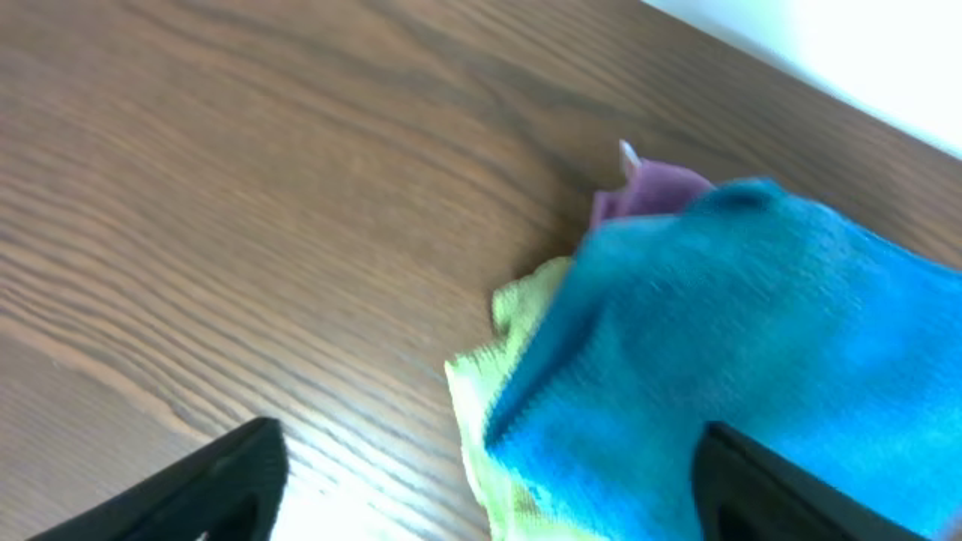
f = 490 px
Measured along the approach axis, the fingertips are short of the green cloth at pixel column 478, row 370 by 98 mm.
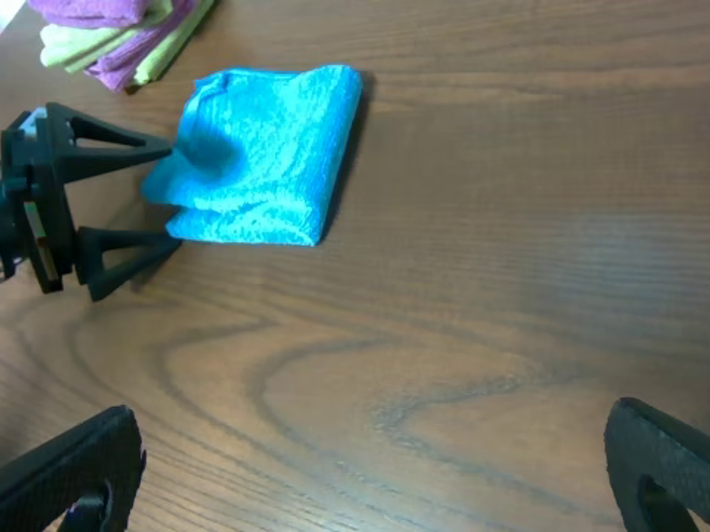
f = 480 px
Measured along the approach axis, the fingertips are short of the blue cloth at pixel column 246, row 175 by 286 mm.
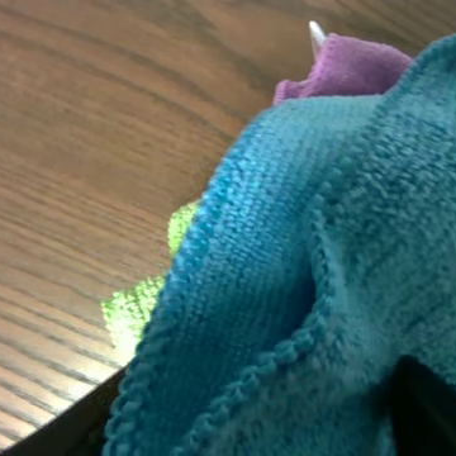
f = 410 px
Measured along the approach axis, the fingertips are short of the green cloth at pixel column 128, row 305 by 45 mm.
